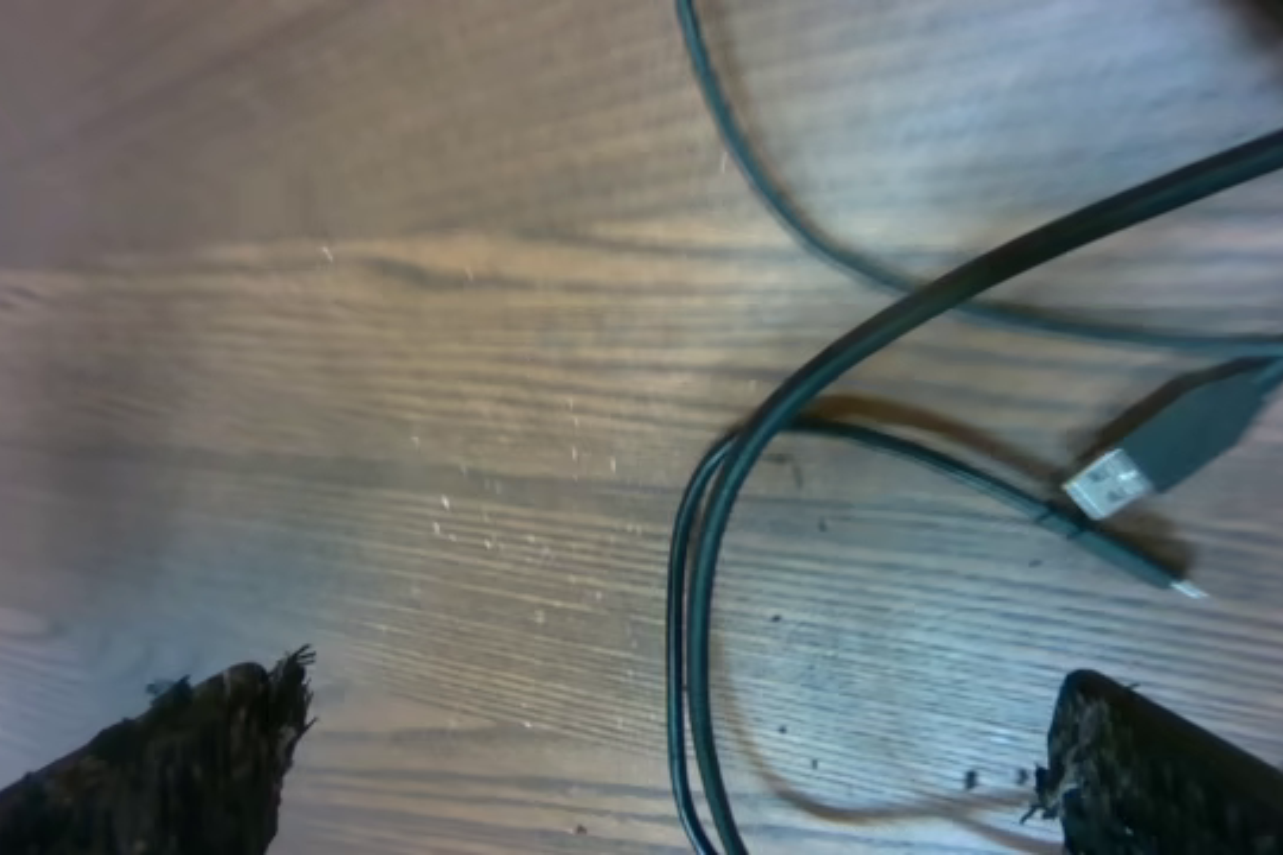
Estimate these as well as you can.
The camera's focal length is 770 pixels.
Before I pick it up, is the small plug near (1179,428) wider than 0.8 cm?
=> yes
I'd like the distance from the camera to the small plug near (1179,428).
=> Its depth is about 162 mm.
